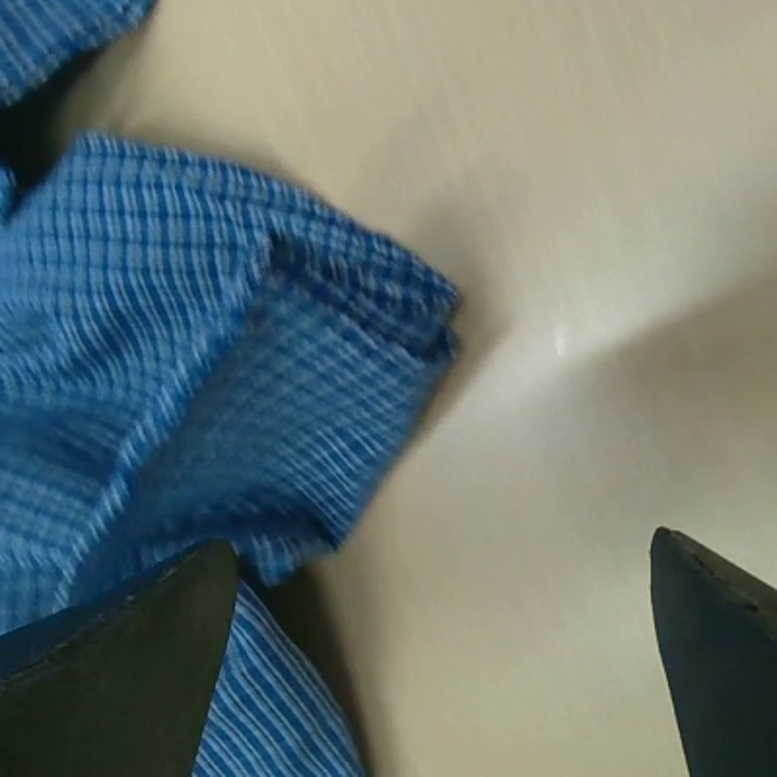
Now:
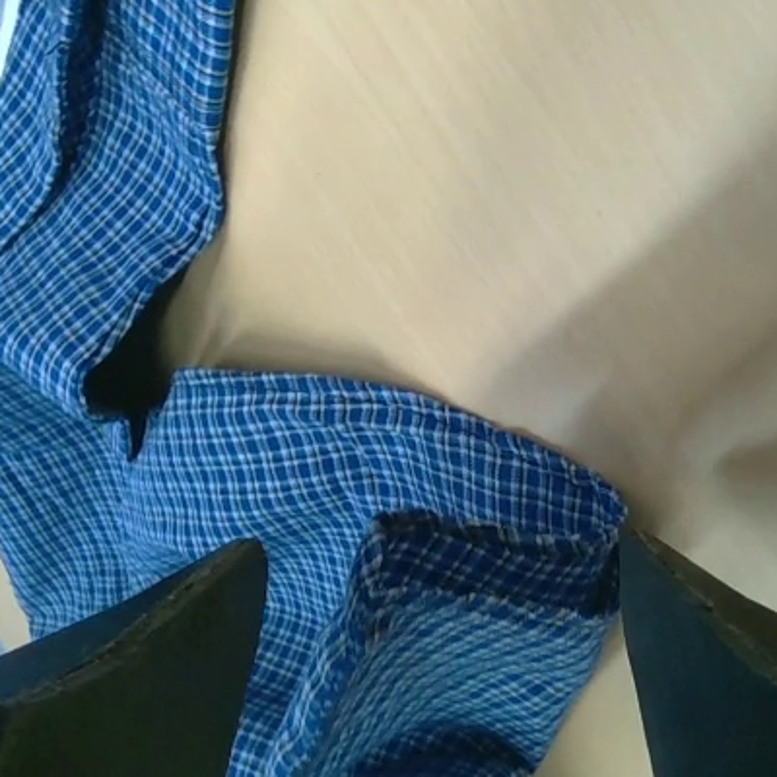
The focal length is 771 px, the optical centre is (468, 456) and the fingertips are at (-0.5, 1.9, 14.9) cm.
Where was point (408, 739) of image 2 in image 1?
[232, 503]
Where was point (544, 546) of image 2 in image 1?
[393, 297]
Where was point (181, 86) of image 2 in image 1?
out of view
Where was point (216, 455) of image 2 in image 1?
[101, 222]
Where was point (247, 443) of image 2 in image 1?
[136, 212]
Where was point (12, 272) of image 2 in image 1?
out of view
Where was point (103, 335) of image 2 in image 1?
[16, 78]
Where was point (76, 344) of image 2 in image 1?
out of view
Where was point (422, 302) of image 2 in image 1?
[323, 112]
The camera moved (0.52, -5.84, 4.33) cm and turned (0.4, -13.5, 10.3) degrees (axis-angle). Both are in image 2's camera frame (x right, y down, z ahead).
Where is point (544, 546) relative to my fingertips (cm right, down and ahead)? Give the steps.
In image 1: (393, 297)
Lens distortion: small
With the camera's turn undone = (393, 297) rotated by (-0.4, 13.5, -10.3) degrees = (548, 302)
Disparity in y = 302 - 546 = -244 px
Pixels from centre = 302 - 456 = -154 px
Depth = (focal length · move down - pixels from centre · move ahead) / disparity = (771 · (-5.84) - (-154) · 4.33) / (-244) = (-4502.64 - (-666.82)) / (-244) = -3835.82 / (-244) = 15.7 cm
Right of the camera = (x - centre x) · depth / focal length = (544 - 468) · 15.7 / 771 = 1.5 cm
Down from the camera = (y - centre y) · depth / focal length = (546 - 456) · 15.7 / 771 = 1.8 cm
From the fingertips = (right, down, depth) - fingertips = (1.5, 1.8, 15.7) - (-0.5, 1.9, 14.9) = (2.0, -0.1, 0.8) cm
Is that point where the fingertips would close? maybe
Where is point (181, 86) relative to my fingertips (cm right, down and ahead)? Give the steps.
In image 1: out of view, so can't triangulate
Depth by eye ≈ 20.2 cm
Right of the camera = (x - centre x) · depth / focal length = (181 - 468) · 20.2 / 771 = -7.5 cm
Down from the camera = (y - centre y) · depth / focal length = (86 - 456) · 20.2 / 771 = -9.7 cm
From the fingertips = (right, down, depth) - fingertips = (-7.5, -9.7, 20.2) - (-0.5, 1.9, 14.9) = (-7.0, -11.6, 5.3) cm
Is that point where the fingertips would close? no
